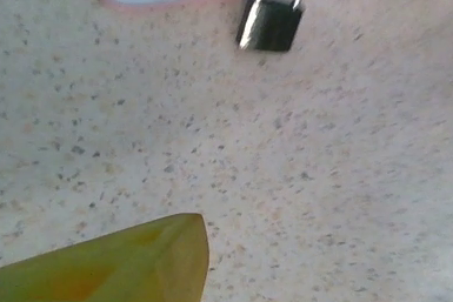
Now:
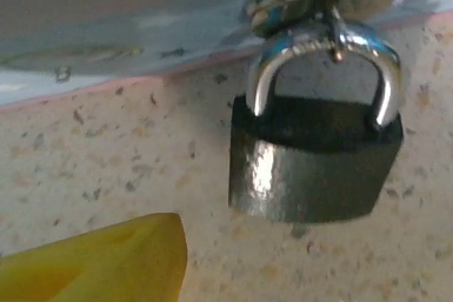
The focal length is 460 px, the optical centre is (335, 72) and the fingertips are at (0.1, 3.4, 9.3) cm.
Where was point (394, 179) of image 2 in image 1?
[294, 43]
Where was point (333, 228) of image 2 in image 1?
[275, 60]
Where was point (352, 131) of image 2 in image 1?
[285, 8]
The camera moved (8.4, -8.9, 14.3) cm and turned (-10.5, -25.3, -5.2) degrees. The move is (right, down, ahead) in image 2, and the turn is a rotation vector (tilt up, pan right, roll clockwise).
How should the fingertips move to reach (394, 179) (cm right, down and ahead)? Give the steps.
In image 1: (294, 43)
Lens distortion: small
With the camera's turn undone = (294, 43) rotated by (10.5, 25.3, 5.2) degrees = (514, -44)
Disparity in y = -44 − 179 = -223 px
Pixels from centre = -44 − 72 = -116 px
Depth = (focal length × move down − pixels from centre × move ahead) ÷ disparity = (460 × (-8.9) − (-116) × 14.3) ÷ (-223) = (-4094 − (-1658.8)) ÷ (-223) = -2435.2 ÷ (-223) = 10.9 cm
Right of the camera = (x − centre x) × depth ÷ focal length = (394 − 335) × 10.9 ÷ 460 = 1.4 cm
Down from the camera = (y − centre y) × depth ÷ focal length = (179 − 72) × 10.9 ÷ 460 = 2.5 cm
From the fingertips = (right, down, depth) − fingertips = (1.4, 2.5, 10.9) − (0.1, 3.4, 9.3) = (1.3, -0.9, 1.6) cm
Between the fingers? no
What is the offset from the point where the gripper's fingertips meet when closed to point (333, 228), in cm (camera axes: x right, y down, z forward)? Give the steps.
In image 1: (275, 60)
Lens distortion: small
With the camera's turn undone = (275, 60) rotated by (10.5, 25.3, 5.2) degrees = (490, -25)
Disparity in y = -25 − 228 = -253 px
Pixels from centre = -25 − 72 = -97 px
Depth = (focal length × move down − pixels from centre × move ahead) ÷ disparity = (460 × (-8.9) − (-97) × 14.3) ÷ (-253) = (-4094 − (-1387.1)) ÷ (-253) = -2706.9 ÷ (-253) = 10.7 cm
Right of the camera = (x − centre x) × depth ÷ focal length = (333 − 335) × 10.7 ÷ 460 = 0.0 cm
Down from the camera = (y − centre y) × depth ÷ focal length = (228 − 72) × 10.7 ÷ 460 = 3.6 cm
From the fingertips = (right, down, depth) − fingertips = (0.0, 3.6, 10.7) − (0.1, 3.4, 9.3) = (-0.1, 0.2, 1.4) cm
Between the fingers? maybe
